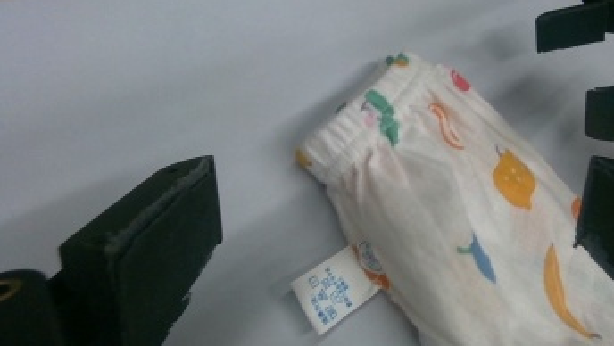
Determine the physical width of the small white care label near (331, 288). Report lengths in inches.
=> Probably around 1.0 in.
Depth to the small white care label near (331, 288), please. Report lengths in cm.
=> Roughly 14.3 cm.
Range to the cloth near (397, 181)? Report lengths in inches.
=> That's 5.8 in.
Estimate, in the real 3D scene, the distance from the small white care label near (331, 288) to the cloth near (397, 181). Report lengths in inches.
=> Best guess: 1.8 in.
